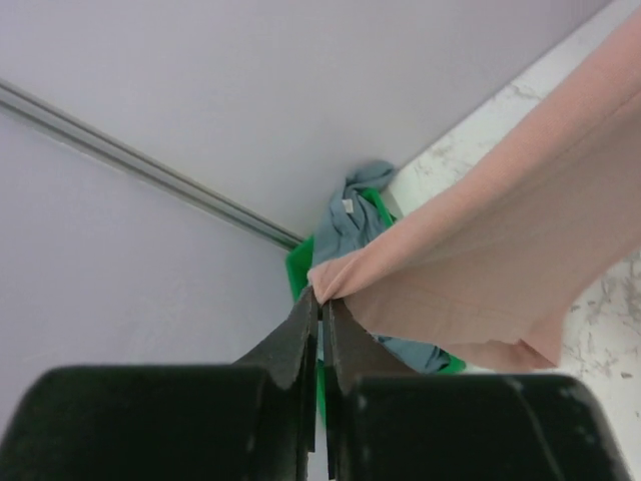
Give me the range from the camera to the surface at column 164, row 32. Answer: The surface at column 164, row 32 sits 19.9 in from the camera.
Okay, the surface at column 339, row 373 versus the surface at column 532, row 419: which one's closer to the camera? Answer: Of the two, the surface at column 339, row 373 and the surface at column 532, row 419, the one nearest the camera is the surface at column 532, row 419.
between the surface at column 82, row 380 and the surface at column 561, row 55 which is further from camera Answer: Seen from the camera, of the surface at column 82, row 380 and the surface at column 561, row 55 the further one is the surface at column 561, row 55.
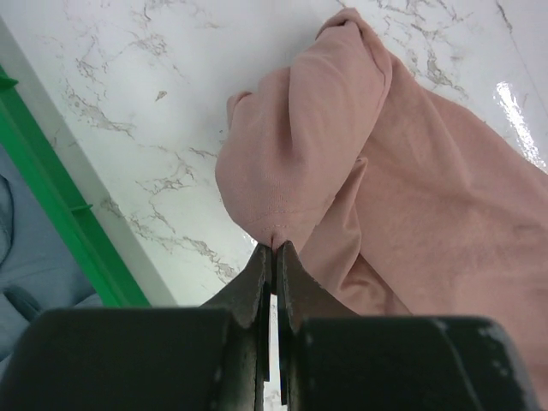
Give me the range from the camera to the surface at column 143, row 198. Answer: The surface at column 143, row 198 sits 12.2 in from the camera.
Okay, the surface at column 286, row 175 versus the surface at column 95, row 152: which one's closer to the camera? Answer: Of the two, the surface at column 286, row 175 and the surface at column 95, row 152, the one nearest the camera is the surface at column 286, row 175.
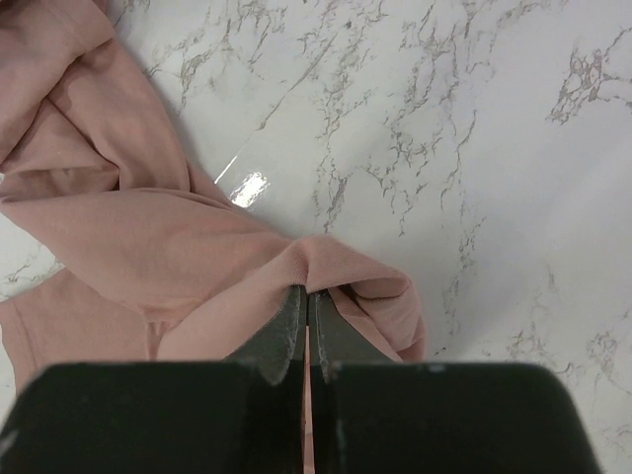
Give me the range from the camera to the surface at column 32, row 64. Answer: The surface at column 32, row 64 sits 10.5 in from the camera.
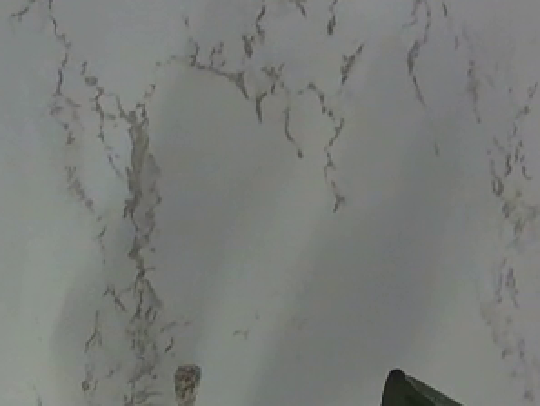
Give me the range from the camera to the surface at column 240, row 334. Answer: The surface at column 240, row 334 sits 7.3 in from the camera.
